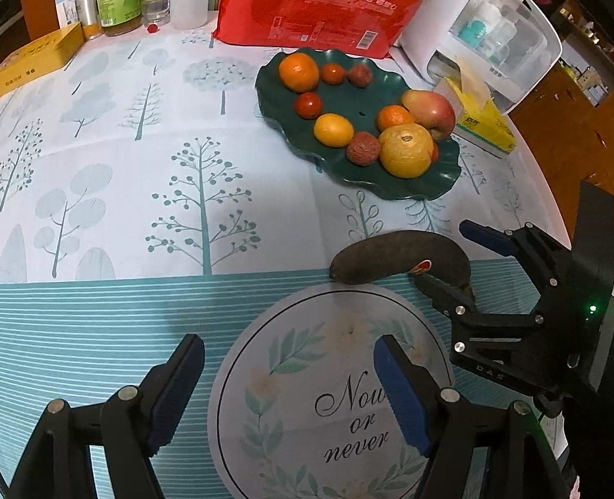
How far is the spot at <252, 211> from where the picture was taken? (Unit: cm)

Approximately 20 cm

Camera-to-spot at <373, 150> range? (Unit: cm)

Approximately 22 cm

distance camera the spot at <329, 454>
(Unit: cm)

Approximately 15 cm

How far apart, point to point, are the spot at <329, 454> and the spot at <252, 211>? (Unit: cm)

Approximately 19 cm

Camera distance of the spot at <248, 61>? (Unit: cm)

Approximately 28 cm

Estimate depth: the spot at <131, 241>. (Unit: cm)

Approximately 17 cm

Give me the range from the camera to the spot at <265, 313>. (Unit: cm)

Approximately 18 cm

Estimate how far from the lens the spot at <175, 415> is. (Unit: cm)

Approximately 7 cm

